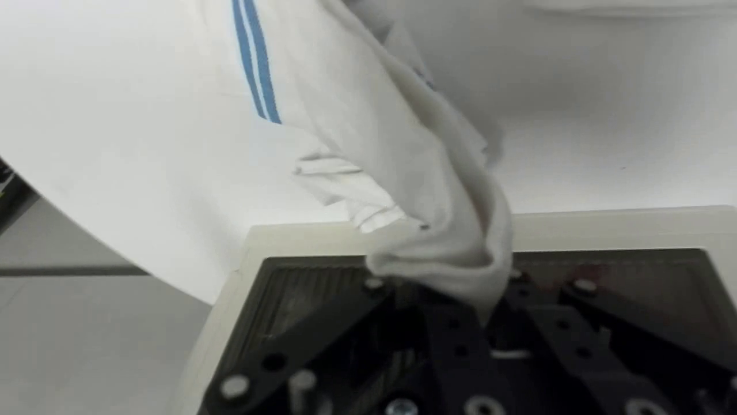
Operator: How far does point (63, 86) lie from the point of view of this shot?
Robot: 401 mm
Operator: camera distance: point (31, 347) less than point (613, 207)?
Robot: Nope
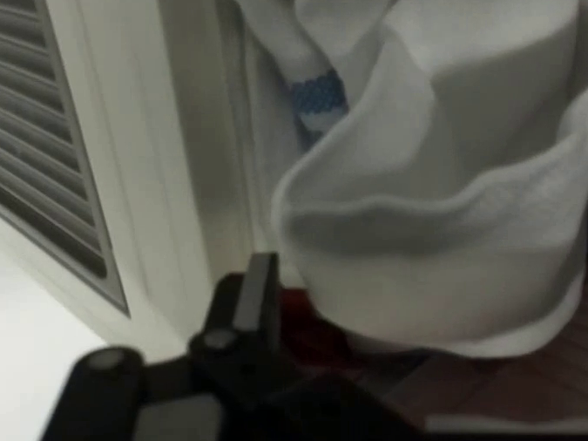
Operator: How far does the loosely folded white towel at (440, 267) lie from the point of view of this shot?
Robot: 137 mm
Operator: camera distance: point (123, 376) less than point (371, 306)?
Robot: Yep
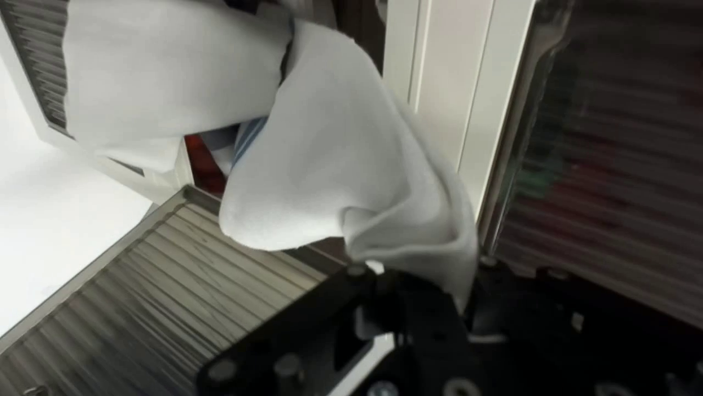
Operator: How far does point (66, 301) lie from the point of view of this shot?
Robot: 312 mm
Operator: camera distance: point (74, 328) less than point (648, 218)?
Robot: Nope
